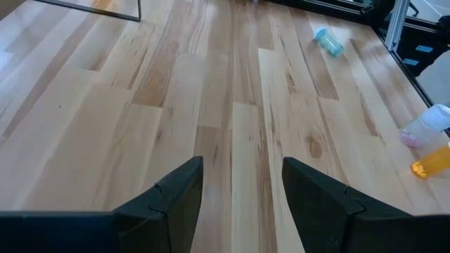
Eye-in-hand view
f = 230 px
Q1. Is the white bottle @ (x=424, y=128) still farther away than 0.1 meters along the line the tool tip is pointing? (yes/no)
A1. Yes.

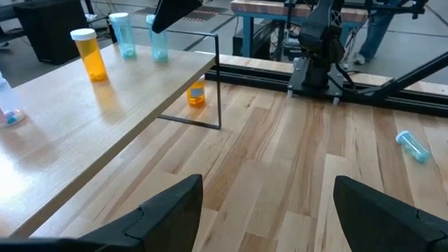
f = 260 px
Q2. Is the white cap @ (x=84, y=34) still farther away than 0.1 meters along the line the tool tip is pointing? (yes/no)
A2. Yes.

